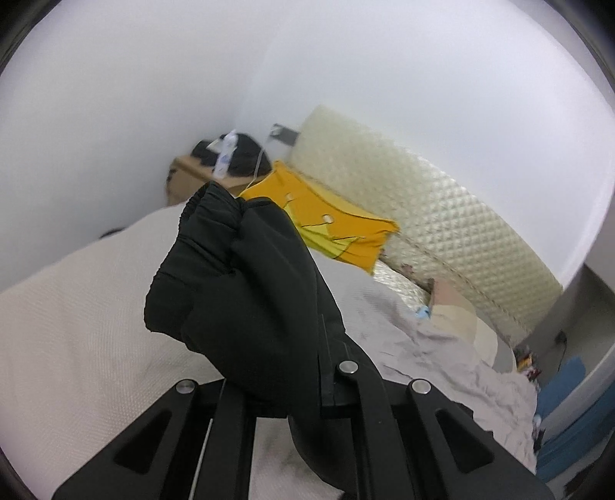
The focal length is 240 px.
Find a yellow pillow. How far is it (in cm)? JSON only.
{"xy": [340, 230], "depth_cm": 97.2}
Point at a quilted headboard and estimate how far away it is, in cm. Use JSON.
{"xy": [451, 237], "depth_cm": 97.5}
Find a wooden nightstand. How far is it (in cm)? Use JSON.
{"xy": [186, 172], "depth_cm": 101.4}
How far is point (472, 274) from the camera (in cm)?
97.5
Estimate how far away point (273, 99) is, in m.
1.146
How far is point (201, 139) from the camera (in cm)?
110.4
